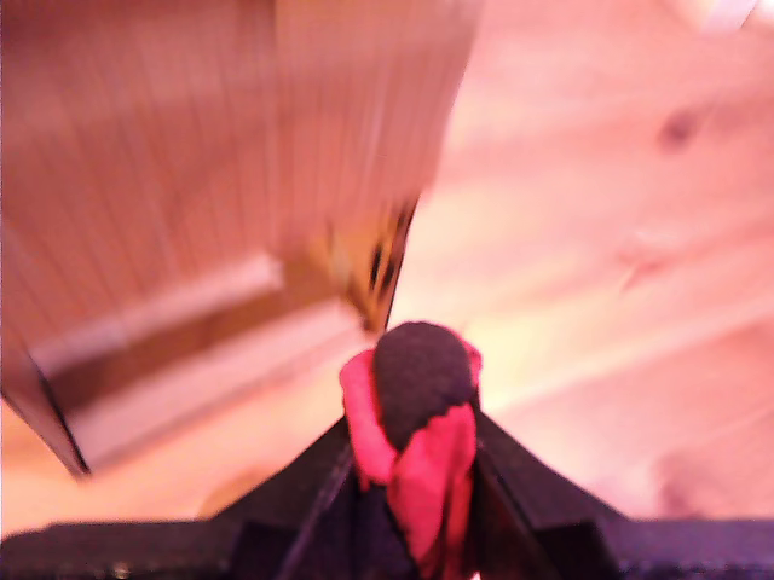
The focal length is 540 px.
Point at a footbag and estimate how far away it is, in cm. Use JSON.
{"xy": [417, 423], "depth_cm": 9.6}
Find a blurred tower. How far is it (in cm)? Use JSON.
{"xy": [217, 243], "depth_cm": 15.1}
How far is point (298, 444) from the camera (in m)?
0.244
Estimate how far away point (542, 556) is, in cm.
6.8
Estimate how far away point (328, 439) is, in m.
0.105
